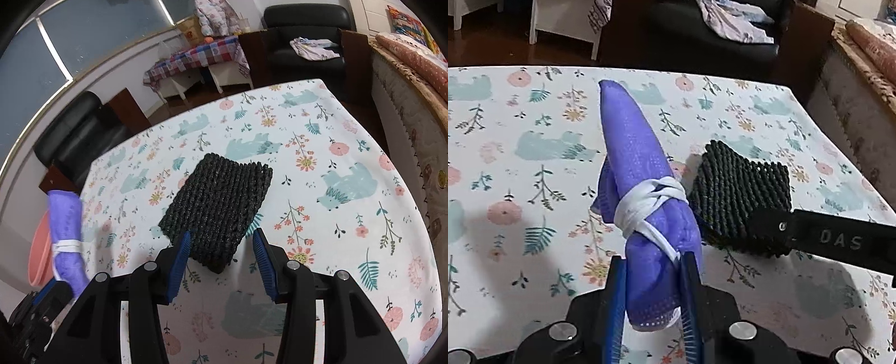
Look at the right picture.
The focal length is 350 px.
How far away from the viewer does the spot at x=806, y=91 sit? Use millimetres.
roughly 1357 mm

Camera-to-spot at x=735, y=330 range? Use millimetres.
roughly 80 mm

Please compute the straight-line distance between the spot at x=735, y=330 and the spot at x=869, y=218. Use millimetres.
roughly 294 mm

Range to the spot at x=793, y=44? Use millimetres.
roughly 1259 mm

